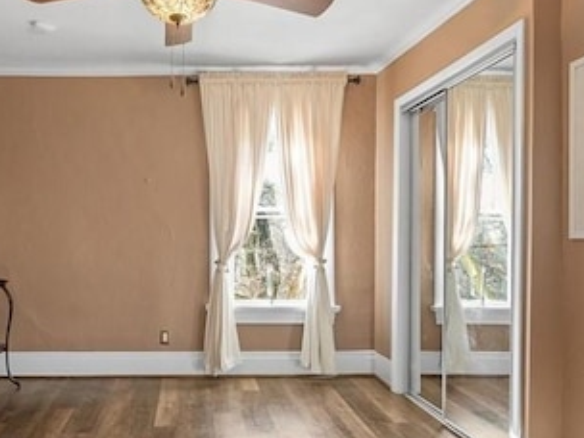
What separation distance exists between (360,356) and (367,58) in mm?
2592

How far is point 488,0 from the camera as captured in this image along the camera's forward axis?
3.85 m

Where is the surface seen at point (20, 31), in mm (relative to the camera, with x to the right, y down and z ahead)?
(-1961, -1355, 4305)

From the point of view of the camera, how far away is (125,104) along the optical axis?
213 inches

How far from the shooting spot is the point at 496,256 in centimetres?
383

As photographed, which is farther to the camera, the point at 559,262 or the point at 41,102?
the point at 41,102

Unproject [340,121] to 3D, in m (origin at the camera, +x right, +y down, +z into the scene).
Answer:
(0.40, -0.85, 5.69)

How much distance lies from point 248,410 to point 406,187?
7.01 ft

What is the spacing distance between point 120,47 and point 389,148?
2.35 meters

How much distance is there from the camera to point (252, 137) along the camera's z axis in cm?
549

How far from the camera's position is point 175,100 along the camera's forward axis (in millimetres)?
5499

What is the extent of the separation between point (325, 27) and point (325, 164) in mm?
1324

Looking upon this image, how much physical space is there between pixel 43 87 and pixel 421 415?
4.08 metres

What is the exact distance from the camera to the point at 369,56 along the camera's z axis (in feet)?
17.9

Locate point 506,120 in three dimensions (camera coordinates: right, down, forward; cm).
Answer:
(116, -54, 373)

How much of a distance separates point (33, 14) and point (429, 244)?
3.18 meters

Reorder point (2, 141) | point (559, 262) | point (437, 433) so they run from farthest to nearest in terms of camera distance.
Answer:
point (2, 141), point (437, 433), point (559, 262)

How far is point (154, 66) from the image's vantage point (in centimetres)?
538

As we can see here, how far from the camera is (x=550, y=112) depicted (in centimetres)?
342

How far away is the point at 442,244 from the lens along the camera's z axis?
4483 mm

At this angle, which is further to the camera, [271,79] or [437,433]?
[271,79]

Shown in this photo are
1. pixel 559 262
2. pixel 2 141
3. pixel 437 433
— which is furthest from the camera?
pixel 2 141

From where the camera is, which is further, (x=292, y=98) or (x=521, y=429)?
(x=292, y=98)
